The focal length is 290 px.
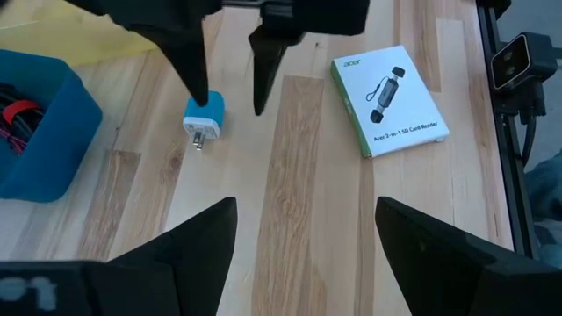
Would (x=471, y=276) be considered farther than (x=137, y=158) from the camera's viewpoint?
No

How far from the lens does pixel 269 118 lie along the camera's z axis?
1.007 feet

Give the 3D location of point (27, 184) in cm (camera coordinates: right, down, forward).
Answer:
(-20.8, 2.0, 23.0)

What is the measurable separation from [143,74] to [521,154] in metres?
0.423

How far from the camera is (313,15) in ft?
0.502

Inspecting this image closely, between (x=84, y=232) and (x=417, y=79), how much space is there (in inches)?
14.56

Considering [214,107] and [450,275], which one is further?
[214,107]

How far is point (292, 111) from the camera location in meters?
0.311

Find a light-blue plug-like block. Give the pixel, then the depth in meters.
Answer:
(204, 118), 0.271 meters

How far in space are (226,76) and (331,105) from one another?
0.406 feet

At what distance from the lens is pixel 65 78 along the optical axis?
9.68 inches

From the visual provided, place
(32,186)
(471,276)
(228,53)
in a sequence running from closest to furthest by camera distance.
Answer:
(471,276) → (32,186) → (228,53)

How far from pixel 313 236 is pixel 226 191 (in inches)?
3.68

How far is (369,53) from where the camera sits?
321mm

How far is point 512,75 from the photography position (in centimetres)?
29.6

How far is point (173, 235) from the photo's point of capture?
73 mm

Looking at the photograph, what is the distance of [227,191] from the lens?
0.278 meters

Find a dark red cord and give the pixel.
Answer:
[18, 107]

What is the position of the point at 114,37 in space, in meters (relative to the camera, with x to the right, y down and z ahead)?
(-0.185, -0.136, 0.309)
